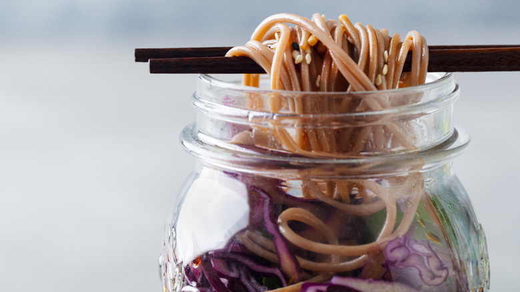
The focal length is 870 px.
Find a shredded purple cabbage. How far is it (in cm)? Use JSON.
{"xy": [415, 262], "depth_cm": 22.6}
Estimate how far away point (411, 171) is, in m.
0.229
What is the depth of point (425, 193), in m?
0.237
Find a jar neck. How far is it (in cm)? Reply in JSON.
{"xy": [325, 128], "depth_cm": 22.3}
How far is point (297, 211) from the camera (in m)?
0.226
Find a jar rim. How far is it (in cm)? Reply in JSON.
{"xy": [300, 163], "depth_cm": 22.3}
